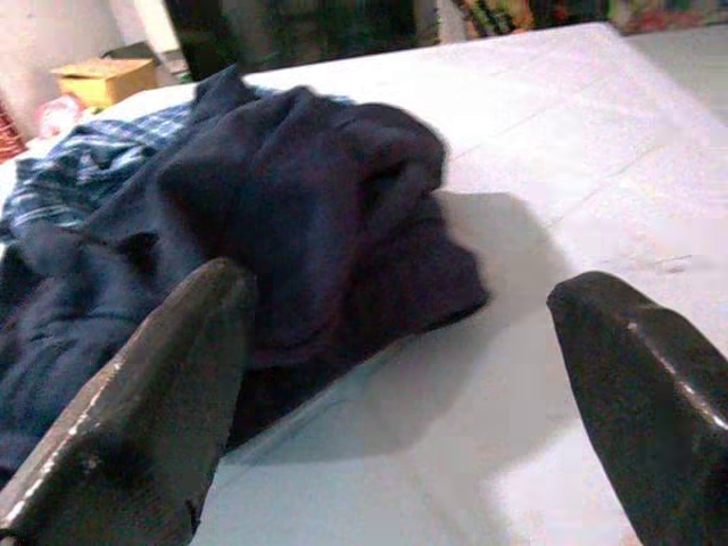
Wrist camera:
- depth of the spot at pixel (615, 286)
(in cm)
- 8.7 cm
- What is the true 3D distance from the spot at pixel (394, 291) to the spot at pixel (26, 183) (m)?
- 0.270 m
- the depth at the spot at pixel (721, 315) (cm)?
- 20.7 cm
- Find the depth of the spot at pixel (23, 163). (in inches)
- 13.8 in
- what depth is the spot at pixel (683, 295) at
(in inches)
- 8.6 in
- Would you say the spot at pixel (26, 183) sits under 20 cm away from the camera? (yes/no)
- no
